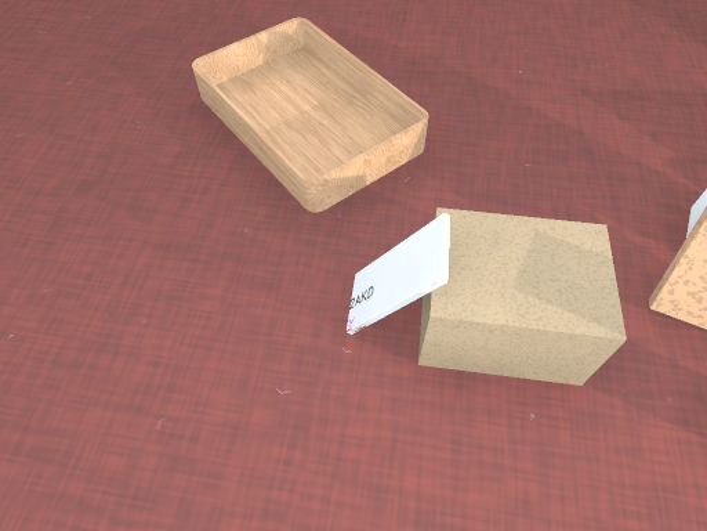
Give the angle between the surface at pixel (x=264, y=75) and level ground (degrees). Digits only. 0
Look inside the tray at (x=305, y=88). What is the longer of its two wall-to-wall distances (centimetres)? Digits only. 17
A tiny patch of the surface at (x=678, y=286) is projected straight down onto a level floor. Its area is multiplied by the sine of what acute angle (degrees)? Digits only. 26
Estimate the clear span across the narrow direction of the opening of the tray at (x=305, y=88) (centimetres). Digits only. 11
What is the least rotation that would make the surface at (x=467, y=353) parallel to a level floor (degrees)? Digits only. 90
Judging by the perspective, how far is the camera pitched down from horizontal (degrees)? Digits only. 56
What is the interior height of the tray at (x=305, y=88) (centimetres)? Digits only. 3
